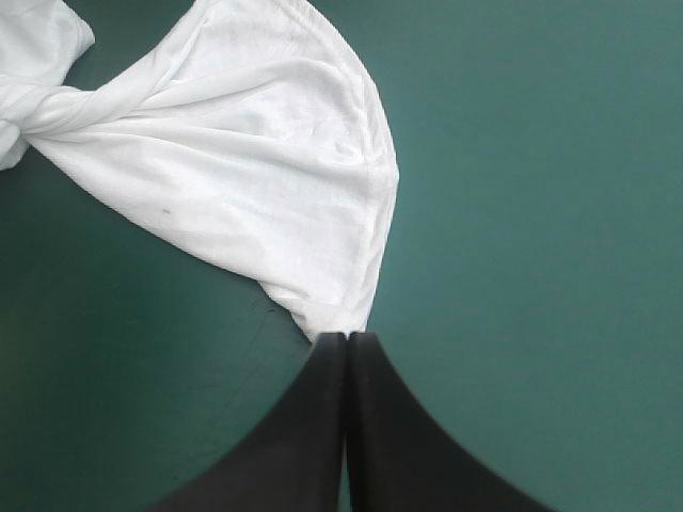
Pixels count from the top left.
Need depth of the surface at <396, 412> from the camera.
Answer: The camera is 85mm from the surface at <396, 412>.
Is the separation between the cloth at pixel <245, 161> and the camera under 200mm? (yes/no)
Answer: No.
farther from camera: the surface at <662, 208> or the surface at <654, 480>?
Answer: It's the surface at <662, 208>.
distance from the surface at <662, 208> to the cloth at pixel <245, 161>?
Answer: About 337mm.
